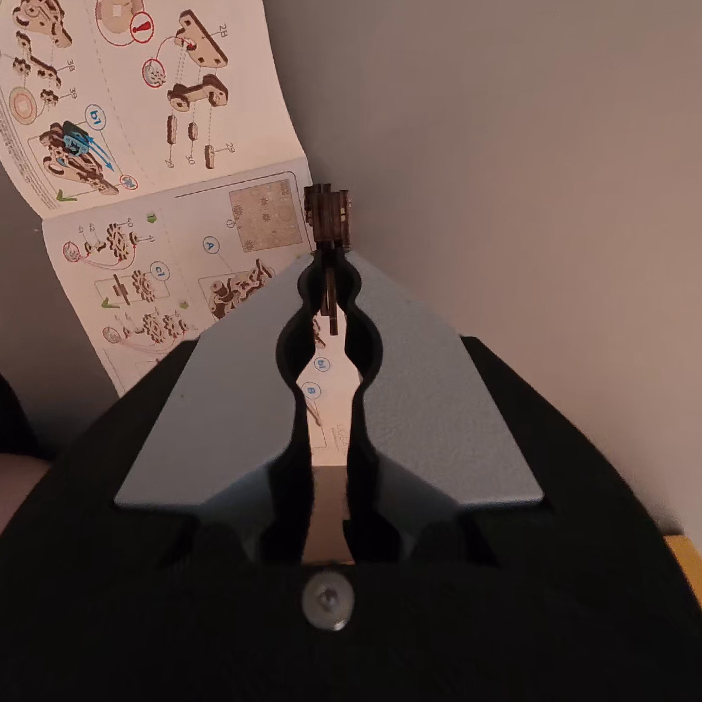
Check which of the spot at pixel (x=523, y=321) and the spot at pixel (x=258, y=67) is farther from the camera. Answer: The spot at pixel (x=523, y=321).
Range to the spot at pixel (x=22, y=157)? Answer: Around 190 mm.
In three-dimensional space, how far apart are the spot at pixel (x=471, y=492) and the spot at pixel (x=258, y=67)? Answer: Around 155 mm.
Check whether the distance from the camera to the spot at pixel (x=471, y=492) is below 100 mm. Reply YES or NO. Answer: YES.
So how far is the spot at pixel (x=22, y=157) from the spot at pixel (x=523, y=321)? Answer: Around 237 mm.
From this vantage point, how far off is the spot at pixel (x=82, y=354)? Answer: Around 242 mm.
